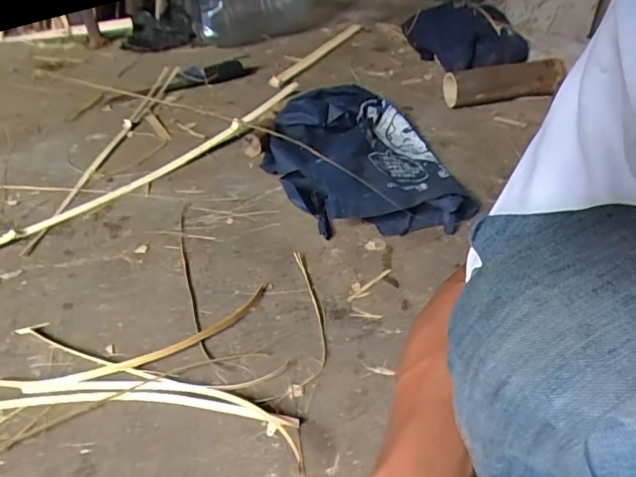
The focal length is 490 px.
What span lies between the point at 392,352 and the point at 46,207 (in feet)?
2.265

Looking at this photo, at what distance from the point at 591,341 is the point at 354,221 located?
26.88 inches

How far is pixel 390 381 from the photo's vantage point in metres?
0.639

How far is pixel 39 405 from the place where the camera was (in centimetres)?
62.7

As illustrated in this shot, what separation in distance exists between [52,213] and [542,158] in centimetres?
87.4

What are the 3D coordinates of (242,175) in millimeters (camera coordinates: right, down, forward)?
(-152, -126, 989)

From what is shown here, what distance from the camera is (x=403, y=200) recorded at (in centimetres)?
85.0

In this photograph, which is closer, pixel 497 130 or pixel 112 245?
pixel 112 245

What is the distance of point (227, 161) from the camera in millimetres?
1019

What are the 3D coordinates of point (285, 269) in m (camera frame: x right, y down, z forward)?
(-0.052, 0.051, 0.795)

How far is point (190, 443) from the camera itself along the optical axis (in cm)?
58.9

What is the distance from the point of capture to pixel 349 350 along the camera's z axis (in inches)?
26.76

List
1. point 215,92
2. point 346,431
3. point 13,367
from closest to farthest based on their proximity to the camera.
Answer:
point 346,431, point 13,367, point 215,92

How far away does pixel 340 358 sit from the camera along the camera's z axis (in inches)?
26.40

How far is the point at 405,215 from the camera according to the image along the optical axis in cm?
84.2

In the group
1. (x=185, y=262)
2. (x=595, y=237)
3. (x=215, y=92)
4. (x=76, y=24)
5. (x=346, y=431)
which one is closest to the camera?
(x=595, y=237)

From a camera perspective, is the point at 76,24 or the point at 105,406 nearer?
the point at 105,406

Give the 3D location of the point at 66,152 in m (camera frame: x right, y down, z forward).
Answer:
(-0.526, -0.179, 1.033)

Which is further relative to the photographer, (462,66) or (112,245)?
(462,66)

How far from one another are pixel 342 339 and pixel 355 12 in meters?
1.224

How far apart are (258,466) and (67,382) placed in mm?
275

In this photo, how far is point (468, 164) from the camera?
0.980 metres

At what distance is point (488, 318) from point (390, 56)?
129.4 cm
